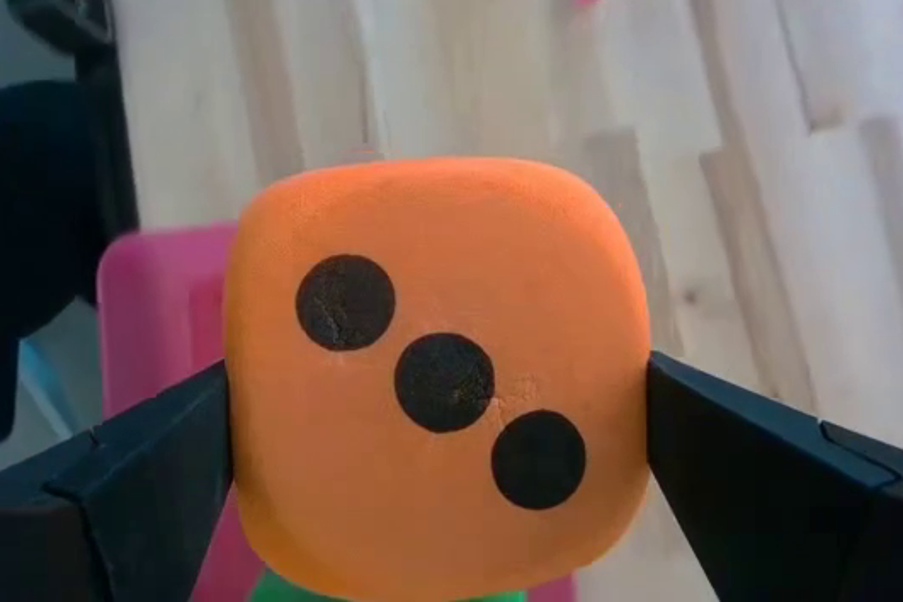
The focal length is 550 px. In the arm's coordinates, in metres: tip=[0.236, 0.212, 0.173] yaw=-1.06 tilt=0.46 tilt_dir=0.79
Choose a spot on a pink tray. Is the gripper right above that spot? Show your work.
Pink tray: at (160, 269)
Going straight down, the gripper lands at: (452, 385)
Gap right in the image ~ -0.135 m
Gap up in the image ~ 0.039 m
Image right, in the arm's axes = (cos(yaw), sin(yaw)) = (cos(-1.06), sin(-1.06)) = (0.489, -0.872)
Image up, in the arm's axes = (-sin(yaw), cos(yaw)) = (0.872, 0.489)
Move = gap right * image right + gap up * image up = -0.135 * (0.489, -0.872) + 0.039 * (0.872, 0.489) = (-0.032, 0.137) m
Goal = tip + move = (0.236, 0.212) + (-0.032, 0.137) = (0.204, 0.349) m
Distance to move = sqrt((-0.032)**2 + 0.137**2) = 0.141 m
Lined up (within 0.02 m)? 0.141 >= 0.02, so no
